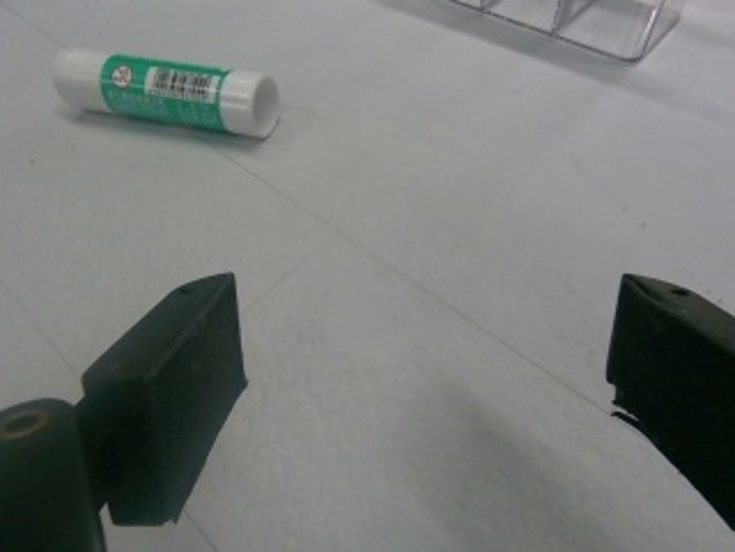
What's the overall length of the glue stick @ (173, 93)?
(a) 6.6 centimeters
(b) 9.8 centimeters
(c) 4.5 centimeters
(b)
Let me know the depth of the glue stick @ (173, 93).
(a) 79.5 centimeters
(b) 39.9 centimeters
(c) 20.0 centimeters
(c)
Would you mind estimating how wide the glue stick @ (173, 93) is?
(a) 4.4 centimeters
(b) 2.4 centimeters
(b)
